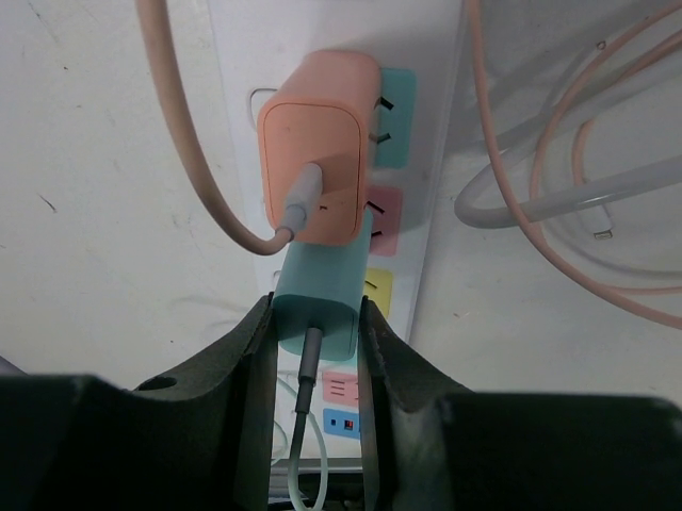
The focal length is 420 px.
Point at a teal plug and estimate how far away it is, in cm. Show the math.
Location: (318, 293)
Opposite edges: (281, 276), (363, 287)
Size in the image = sqrt((363 - 281)^2 + (287 - 276)^2) = 83 px
True size: about 2.6 cm
Distance from the camera = focal length * true size / size in the image = 420 * 2.6 / 83 = 13.2 cm
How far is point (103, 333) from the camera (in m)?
0.32
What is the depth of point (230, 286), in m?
0.26
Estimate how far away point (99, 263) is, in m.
0.27
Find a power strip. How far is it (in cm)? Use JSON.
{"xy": [408, 162], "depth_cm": 15.3}
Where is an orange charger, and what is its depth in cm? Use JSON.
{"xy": [318, 121], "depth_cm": 10.1}
